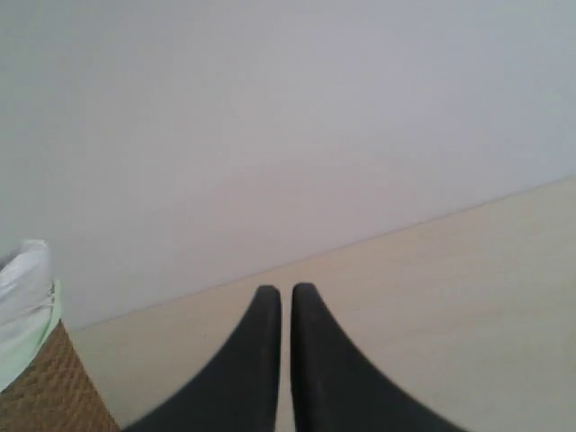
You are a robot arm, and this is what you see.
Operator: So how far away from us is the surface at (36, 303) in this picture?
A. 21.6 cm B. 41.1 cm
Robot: B
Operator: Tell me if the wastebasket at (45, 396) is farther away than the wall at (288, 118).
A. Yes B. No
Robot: B
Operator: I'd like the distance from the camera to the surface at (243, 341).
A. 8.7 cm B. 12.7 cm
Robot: A
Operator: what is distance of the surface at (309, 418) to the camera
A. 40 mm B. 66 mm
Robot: B
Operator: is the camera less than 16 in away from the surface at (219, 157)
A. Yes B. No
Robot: B
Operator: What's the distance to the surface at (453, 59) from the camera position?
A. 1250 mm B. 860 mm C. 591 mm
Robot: C
